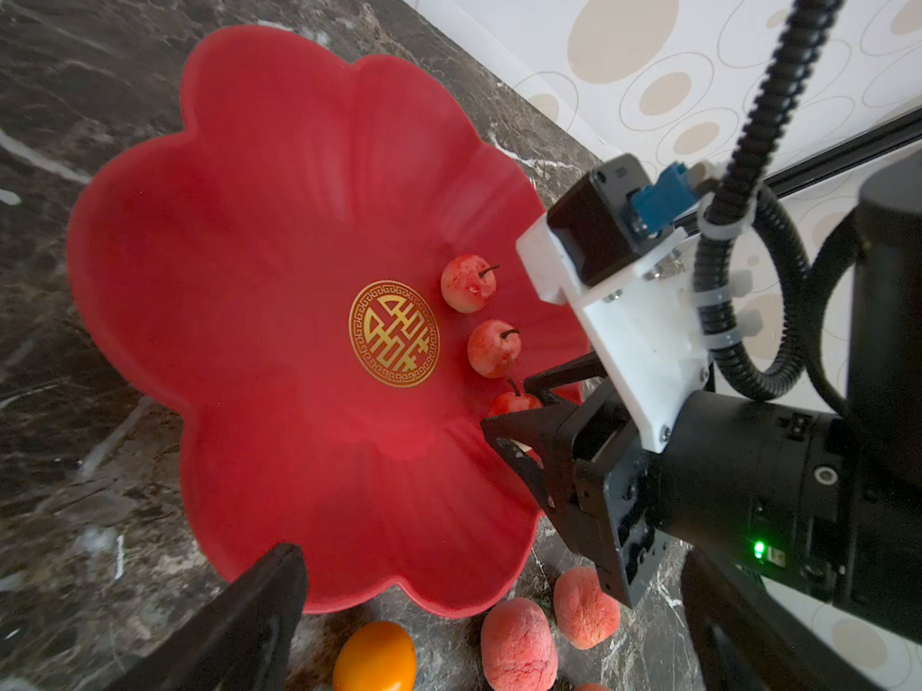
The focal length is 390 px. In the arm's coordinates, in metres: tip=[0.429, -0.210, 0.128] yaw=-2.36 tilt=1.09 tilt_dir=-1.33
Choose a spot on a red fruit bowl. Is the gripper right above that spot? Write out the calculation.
Red fruit bowl: at (268, 235)
Where the gripper would land: (354, 549)
Error right in the image ≈ -0.044 m
Error up in the image ≈ 0.123 m
Image right, in the arm's axes = (cos(yaw), sin(yaw)) = (cos(-2.36), sin(-2.36)) = (-0.710, -0.704)
Image up, in the arm's axes = (-sin(yaw), cos(yaw)) = (0.704, -0.710)
Move = error right × image right + error up × image up = -0.044 × (-0.710, -0.704) + 0.123 × (0.704, -0.710) = (0.118, -0.056) m
Goal = tip + move = (0.429, -0.210) + (0.118, -0.056) = (0.547, -0.266) m
Length of the move = √(0.118² + (-0.056)²) = 0.131 m
Lined up (within 0.02 m)? 0.131 ≥ 0.02, so no
